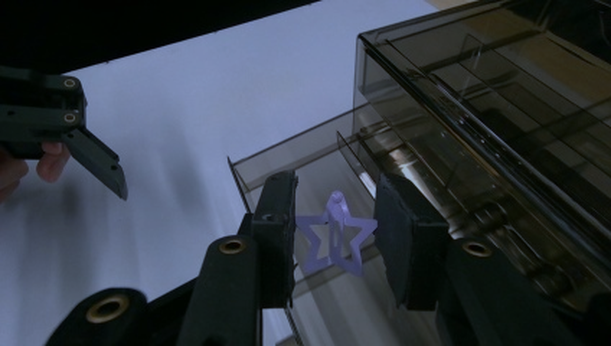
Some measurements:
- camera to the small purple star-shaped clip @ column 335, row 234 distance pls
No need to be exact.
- The small purple star-shaped clip @ column 335, row 234 sits about 9 centimeters away.
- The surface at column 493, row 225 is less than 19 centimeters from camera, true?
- yes
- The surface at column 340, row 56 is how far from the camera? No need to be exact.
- Somewhere near 32 centimeters.
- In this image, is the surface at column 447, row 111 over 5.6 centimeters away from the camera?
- yes
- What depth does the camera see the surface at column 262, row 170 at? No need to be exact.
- 19 centimeters from the camera.
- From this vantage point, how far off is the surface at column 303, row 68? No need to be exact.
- 32 centimeters.
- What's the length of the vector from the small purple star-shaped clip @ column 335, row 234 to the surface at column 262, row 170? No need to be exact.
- I'd say 10 centimeters.
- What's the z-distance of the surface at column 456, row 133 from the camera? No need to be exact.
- That's 12 centimeters.
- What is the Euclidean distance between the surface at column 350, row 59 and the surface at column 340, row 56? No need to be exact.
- ~1 centimeter
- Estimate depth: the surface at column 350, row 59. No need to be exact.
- The depth is 32 centimeters.
